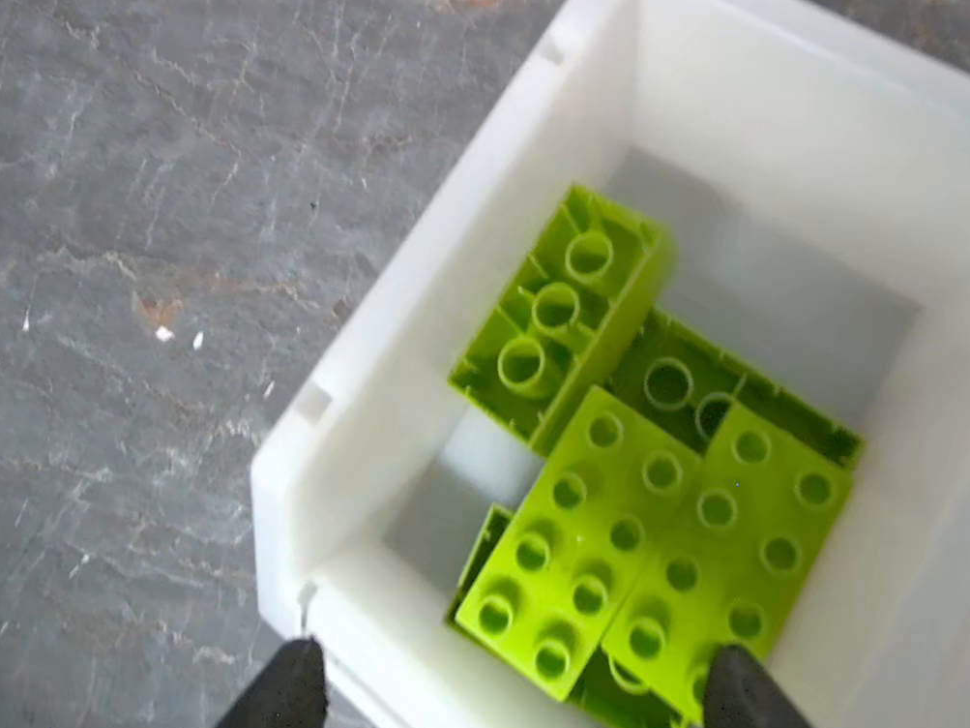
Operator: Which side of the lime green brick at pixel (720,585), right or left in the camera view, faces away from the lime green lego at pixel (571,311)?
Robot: right
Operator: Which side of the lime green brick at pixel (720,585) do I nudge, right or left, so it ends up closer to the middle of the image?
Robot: right
